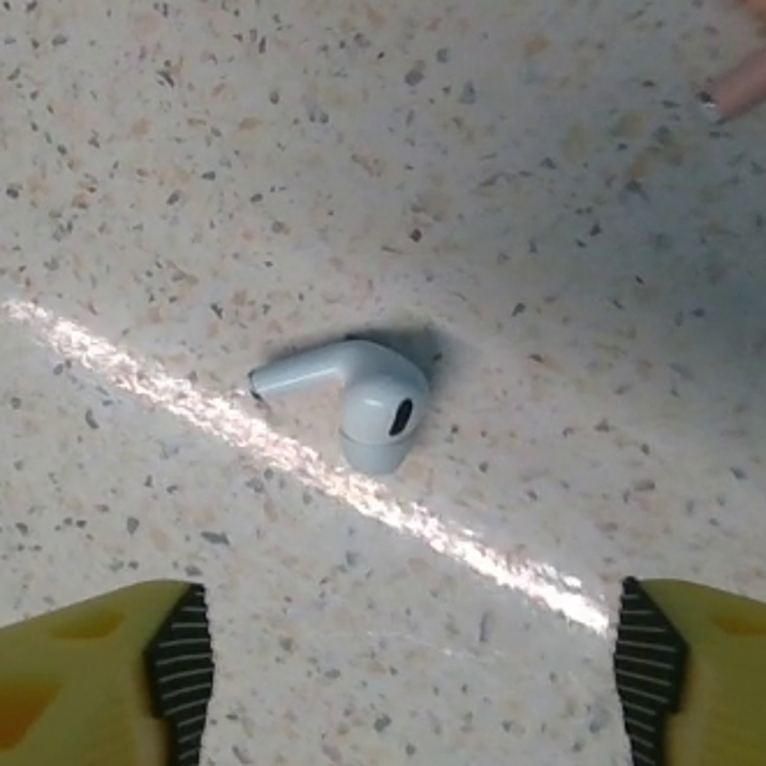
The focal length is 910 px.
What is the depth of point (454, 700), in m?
0.171
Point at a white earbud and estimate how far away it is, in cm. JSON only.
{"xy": [383, 408], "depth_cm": 15.0}
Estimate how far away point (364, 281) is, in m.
0.163
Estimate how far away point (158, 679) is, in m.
0.077
